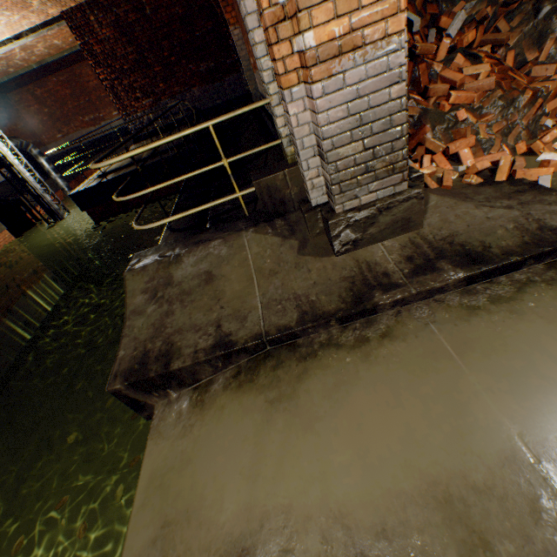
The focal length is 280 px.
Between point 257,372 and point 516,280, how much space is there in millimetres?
2136

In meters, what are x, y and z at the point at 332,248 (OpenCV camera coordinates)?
(0.52, -0.29, 2.69)

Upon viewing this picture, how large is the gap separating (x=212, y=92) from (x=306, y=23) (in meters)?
10.7

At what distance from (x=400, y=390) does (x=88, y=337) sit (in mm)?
13630

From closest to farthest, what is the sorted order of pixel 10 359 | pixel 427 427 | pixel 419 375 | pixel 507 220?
pixel 427 427, pixel 419 375, pixel 507 220, pixel 10 359

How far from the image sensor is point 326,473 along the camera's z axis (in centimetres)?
158

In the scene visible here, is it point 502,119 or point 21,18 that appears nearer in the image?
point 502,119

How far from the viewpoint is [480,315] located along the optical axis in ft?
6.59

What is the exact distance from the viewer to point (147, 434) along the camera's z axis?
7879mm

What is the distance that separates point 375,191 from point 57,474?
1067 cm

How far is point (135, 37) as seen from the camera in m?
9.32

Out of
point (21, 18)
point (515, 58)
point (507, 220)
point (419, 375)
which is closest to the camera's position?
point (419, 375)

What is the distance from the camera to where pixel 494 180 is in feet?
9.62

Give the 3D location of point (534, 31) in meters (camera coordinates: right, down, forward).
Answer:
(3.32, -3.20, 3.61)

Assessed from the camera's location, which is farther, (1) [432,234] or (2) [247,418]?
(1) [432,234]

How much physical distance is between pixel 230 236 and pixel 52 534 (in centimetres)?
897

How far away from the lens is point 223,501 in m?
1.72

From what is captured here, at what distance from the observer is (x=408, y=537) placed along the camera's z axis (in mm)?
1299

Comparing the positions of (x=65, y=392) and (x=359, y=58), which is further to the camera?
(x=65, y=392)

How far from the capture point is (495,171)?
10.1 ft

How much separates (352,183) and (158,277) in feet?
7.32

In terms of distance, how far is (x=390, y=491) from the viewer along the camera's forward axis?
4.73ft

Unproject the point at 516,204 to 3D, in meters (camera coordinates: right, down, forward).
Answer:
(2.17, -0.67, 2.54)
